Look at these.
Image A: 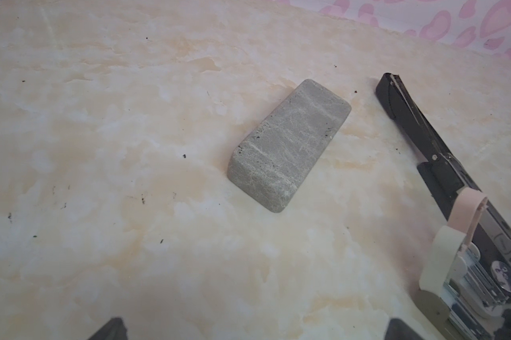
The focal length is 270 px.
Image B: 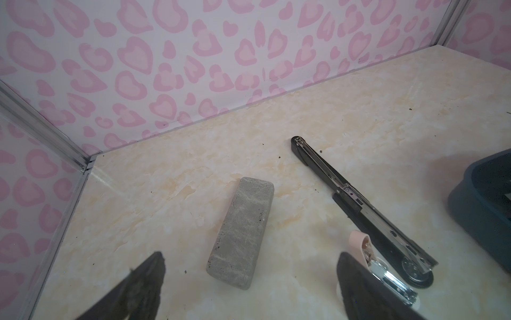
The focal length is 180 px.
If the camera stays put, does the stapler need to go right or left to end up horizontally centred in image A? left
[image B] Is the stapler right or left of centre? right
